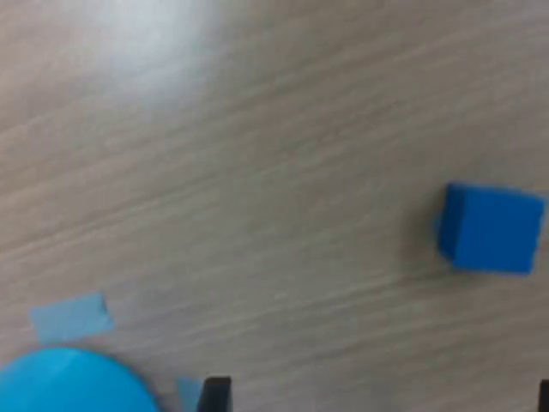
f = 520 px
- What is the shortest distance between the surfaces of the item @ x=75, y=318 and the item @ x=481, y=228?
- 5.2 inches.
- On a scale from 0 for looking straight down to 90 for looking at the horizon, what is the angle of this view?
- 12 degrees.
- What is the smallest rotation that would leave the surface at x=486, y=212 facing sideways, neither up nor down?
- 83 degrees.
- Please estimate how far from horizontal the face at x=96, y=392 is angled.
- 85 degrees.
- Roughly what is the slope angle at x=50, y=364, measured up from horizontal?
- 85 degrees.
